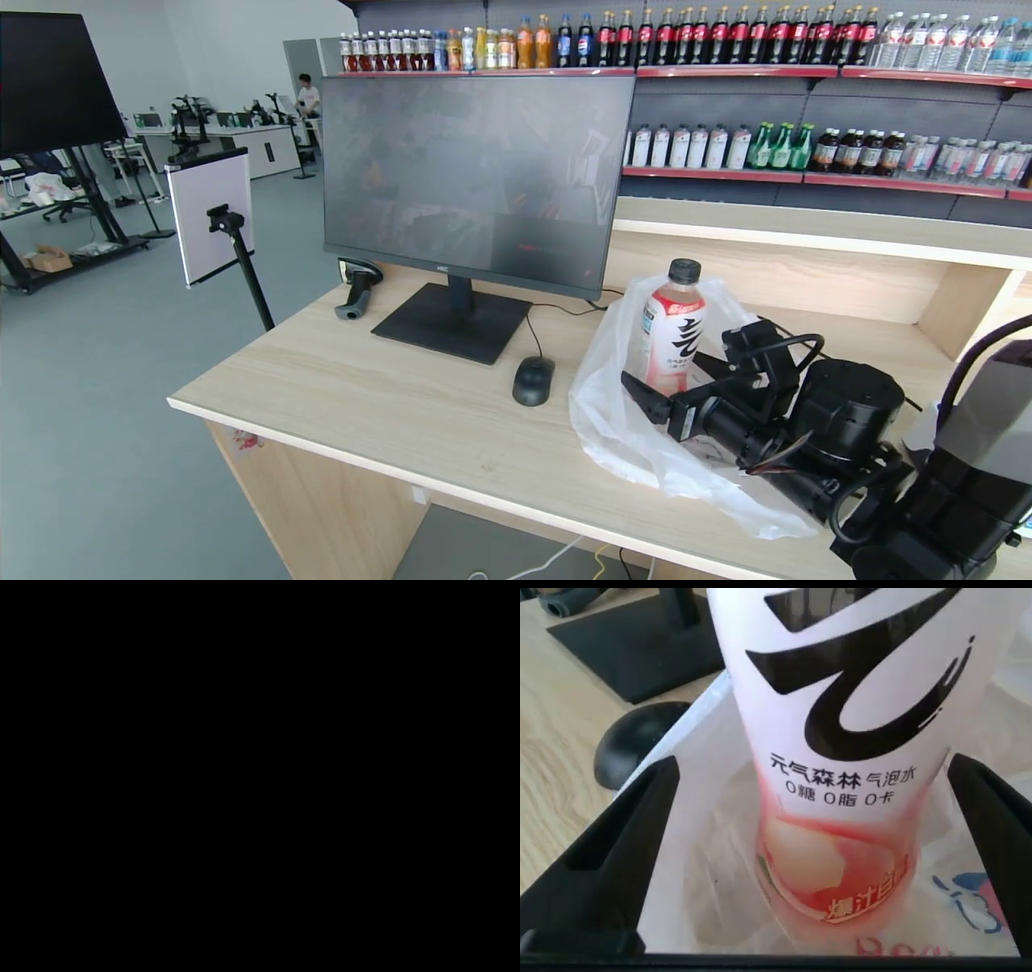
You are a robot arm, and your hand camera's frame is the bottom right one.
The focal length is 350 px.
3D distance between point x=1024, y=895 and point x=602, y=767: 21.9 cm.
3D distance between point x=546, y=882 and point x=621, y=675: 26.6 cm.
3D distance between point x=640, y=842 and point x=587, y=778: 16.4 cm.
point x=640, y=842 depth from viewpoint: 8.8 cm.
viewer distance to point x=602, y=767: 21.9 cm.
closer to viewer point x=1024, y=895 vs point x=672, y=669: Point x=1024, y=895.
